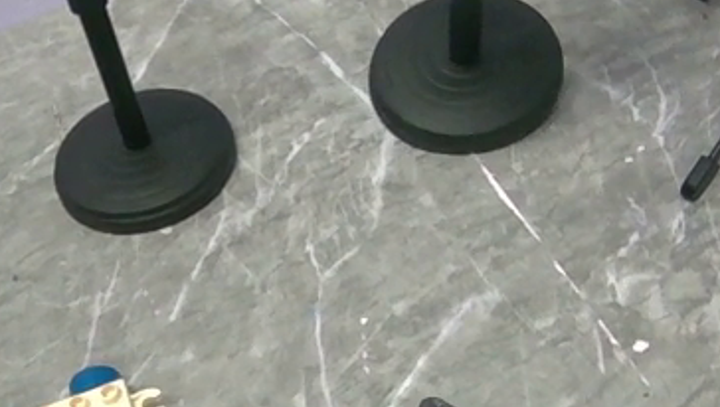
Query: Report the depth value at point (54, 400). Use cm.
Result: approximately 41.8 cm
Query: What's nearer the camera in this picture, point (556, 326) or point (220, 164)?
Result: point (556, 326)
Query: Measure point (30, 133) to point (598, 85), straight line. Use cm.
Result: approximately 36.1 cm
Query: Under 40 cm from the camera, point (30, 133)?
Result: no
